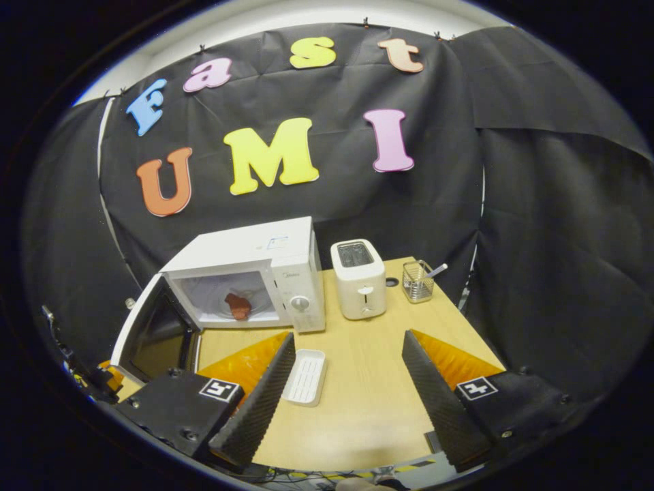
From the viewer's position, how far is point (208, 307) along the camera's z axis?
58.4cm

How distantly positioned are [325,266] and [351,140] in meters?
0.605

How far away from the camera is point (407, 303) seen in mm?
597

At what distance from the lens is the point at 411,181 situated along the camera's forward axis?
2.651 ft

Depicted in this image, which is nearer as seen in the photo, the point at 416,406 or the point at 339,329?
the point at 416,406

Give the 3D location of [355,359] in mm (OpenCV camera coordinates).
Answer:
(63, 298, 437)

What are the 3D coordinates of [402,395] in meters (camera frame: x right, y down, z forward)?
(0.145, 0.342, 0.318)

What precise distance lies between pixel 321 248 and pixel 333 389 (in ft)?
2.116

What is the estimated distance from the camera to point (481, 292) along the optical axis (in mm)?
942

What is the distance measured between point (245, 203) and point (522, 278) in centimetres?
124.2

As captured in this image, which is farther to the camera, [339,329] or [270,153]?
[270,153]

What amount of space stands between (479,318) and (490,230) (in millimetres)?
608

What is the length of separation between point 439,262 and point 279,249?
827 millimetres

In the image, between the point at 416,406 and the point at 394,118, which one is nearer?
the point at 416,406

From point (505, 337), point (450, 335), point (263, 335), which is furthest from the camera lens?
point (505, 337)

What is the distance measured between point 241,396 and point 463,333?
1.833 feet

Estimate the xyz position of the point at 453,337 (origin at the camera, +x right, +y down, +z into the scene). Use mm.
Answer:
(311, 261, 428)

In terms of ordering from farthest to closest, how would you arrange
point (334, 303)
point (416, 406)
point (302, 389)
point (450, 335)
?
point (334, 303) → point (450, 335) → point (302, 389) → point (416, 406)

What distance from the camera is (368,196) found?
0.835m

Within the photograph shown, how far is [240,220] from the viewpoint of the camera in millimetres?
861

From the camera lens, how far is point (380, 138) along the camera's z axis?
73.7 cm

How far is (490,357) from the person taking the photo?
0.326 meters

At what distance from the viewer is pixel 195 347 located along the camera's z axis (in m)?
0.463
